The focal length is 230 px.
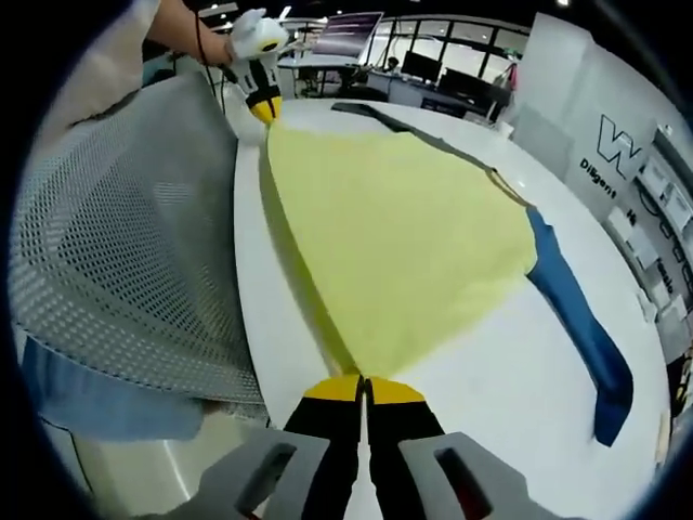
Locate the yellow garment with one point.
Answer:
(401,238)

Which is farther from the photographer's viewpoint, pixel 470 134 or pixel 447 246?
pixel 470 134

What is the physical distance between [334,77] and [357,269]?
4879 millimetres

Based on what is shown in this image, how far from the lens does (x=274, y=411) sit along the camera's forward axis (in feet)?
0.359

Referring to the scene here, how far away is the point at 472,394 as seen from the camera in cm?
13.2

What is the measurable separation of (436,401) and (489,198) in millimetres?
309

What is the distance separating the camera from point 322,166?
0.880 ft

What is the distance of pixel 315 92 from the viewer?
9.711 ft

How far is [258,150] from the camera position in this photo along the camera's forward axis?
0.950 ft

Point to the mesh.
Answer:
[130,249]

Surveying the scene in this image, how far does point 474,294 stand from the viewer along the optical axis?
0.607 feet

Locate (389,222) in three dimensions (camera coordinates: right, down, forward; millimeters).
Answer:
(29, -48, 222)

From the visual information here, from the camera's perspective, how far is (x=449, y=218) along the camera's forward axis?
0.810 ft

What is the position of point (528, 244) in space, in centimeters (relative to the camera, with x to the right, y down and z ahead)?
(23.5, -3.8, 25.4)

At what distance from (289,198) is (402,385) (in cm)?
20.2

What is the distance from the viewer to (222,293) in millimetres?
145

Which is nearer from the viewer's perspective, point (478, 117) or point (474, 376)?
point (474, 376)

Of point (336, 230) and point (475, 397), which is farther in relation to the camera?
point (336, 230)

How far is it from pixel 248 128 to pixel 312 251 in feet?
1.187

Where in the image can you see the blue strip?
(579,325)
